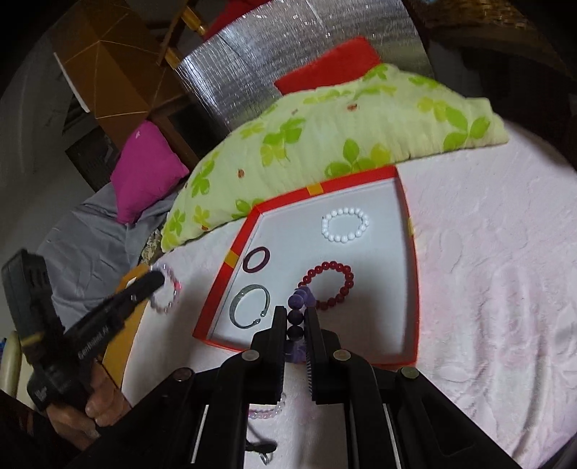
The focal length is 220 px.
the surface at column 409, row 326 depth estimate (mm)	171
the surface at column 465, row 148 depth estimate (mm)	272
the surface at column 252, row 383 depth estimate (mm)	68
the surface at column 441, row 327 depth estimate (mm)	157
